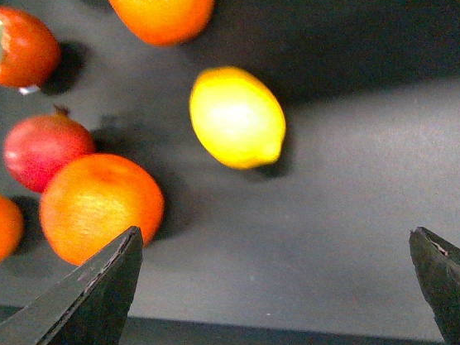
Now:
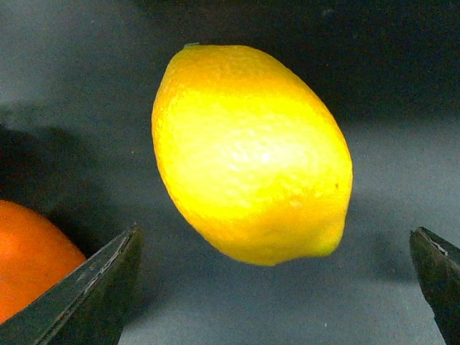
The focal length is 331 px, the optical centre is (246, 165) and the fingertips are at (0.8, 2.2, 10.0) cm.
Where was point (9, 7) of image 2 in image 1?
[114, 63]
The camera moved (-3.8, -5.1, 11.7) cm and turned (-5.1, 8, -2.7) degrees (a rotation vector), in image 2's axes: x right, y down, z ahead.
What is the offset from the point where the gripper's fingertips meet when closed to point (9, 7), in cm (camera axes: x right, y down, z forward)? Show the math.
In image 1: (114, 63)
Lens distortion: small
Corrected for the turn = (114, 63) rotated by (5.1, -8, 2.7) degrees = (57, 13)
Disparity in x = 57 - 9 = 48 px
Pixels from centre = 57 - 246 = -189 px
Depth = (focal length * move right - pixels from centre * move ahead) / disparity = (331 * (-3.8) - (-189) * 11.7) / 48 = (-1257.8 - (-2211.3)) / 48 = 953.5 / 48 = 19.9 cm
Right of the camera ~ -14.5 cm
Down from the camera ~ -9.6 cm
Offset = (right, down, depth) - fingertips = (-14.5, -9.6, 19.9) - (0.8, 2.2, 10.0) = (-15.3, -11.8, 9.9) cm
Would closing now pinch that exact spot? no
